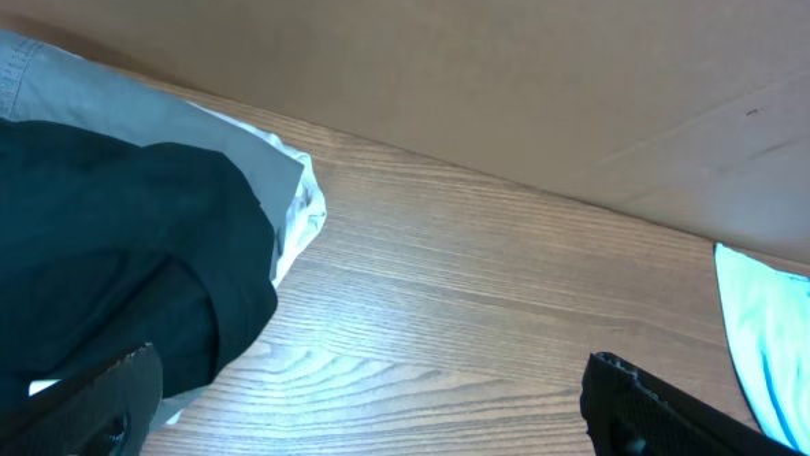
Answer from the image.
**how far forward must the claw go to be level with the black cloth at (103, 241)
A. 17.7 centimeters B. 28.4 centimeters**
A

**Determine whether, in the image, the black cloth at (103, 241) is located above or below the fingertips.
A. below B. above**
B

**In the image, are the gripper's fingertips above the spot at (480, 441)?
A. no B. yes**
B

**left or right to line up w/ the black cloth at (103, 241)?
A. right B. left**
B

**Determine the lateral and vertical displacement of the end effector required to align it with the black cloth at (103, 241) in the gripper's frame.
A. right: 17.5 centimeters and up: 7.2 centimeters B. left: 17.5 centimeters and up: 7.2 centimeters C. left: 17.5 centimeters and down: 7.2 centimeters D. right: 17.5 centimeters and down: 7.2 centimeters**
C

